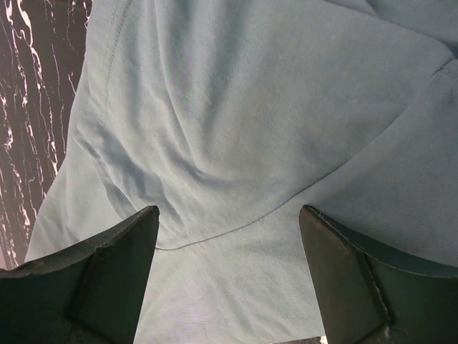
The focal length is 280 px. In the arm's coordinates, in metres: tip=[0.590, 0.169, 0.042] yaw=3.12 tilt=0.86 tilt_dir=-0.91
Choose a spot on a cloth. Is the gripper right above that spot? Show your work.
Cloth: pixel (232, 114)
Where the gripper would land: (256, 197)
Gap right in the picture ~ -0.015 m
Gap up in the picture ~ 0.050 m
Picture right, in the arm's axes = (cos(yaw), sin(yaw)) = (cos(3.12), sin(3.12)) = (-1.000, 0.022)
Picture up, in the arm's axes = (-sin(yaw), cos(yaw)) = (-0.022, -1.000)
Move = gap right * picture right + gap up * picture up = -0.015 * (-1.000, 0.022) + 0.050 * (-0.022, -1.000) = (0.014, -0.050) m
Goal = tip + move = (0.590, 0.169) + (0.014, -0.050) = (0.604, 0.119) m
Length of the move = sqrt(0.014**2 + (-0.050)**2) = 0.052 m
Lined up (within 0.02 m)? 0.052 >= 0.02, so no
